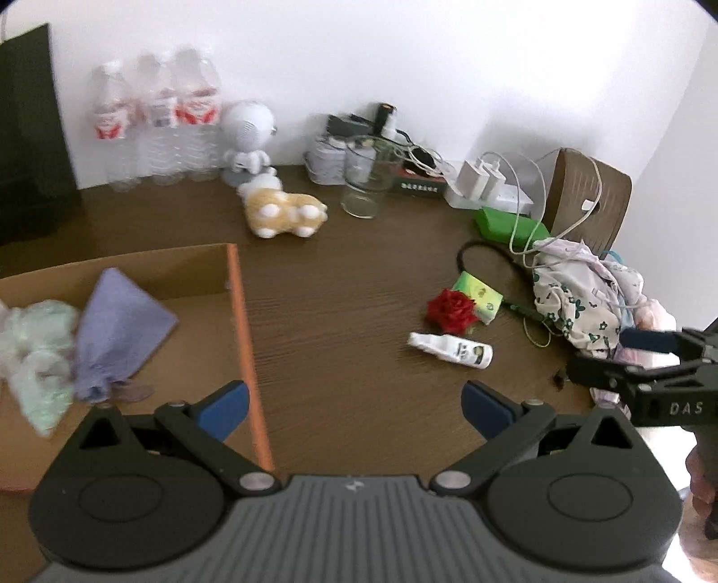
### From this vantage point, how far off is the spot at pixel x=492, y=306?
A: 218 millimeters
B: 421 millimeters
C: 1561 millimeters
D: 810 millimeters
B

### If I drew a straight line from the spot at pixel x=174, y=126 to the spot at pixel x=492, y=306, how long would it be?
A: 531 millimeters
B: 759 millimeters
A

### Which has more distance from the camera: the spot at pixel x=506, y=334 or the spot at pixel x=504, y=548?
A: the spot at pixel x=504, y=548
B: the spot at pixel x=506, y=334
B

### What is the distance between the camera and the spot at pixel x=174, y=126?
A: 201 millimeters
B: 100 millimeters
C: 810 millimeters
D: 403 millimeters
D

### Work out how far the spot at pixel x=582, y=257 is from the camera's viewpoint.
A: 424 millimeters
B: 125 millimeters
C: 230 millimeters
A

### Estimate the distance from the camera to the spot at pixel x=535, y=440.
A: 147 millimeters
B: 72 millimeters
B

